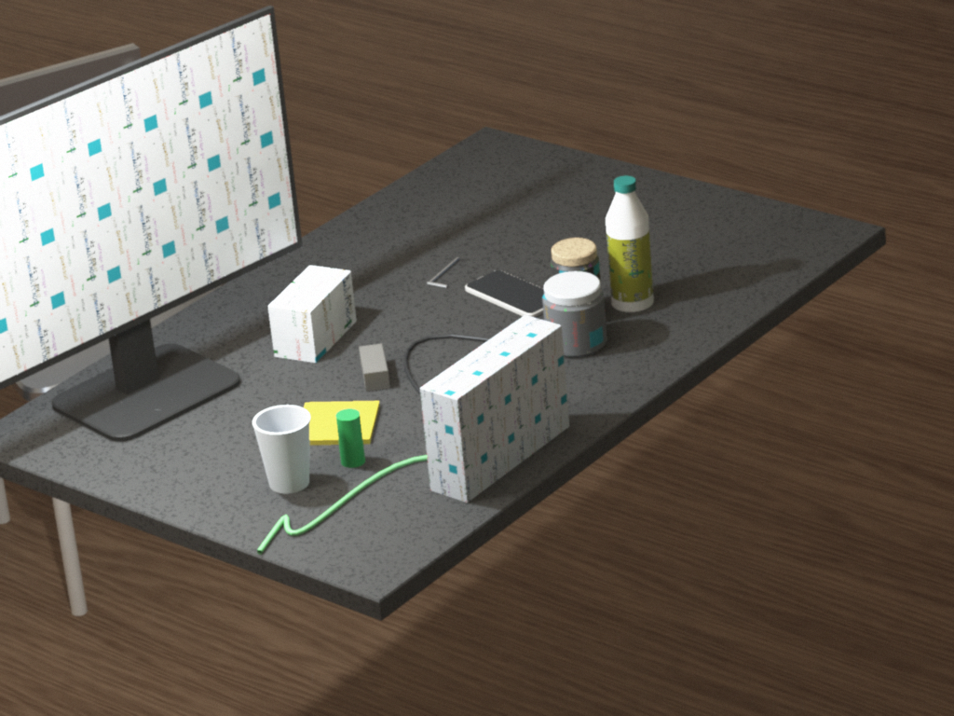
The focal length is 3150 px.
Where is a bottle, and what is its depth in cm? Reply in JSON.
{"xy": [629, 249], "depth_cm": 434.0}
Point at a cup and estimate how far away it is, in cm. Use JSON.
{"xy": [284, 447], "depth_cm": 398.6}
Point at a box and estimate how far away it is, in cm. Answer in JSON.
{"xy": [495, 407], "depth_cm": 397.1}
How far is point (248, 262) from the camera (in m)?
4.34
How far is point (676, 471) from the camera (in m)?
5.83
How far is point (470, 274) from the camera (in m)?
4.53
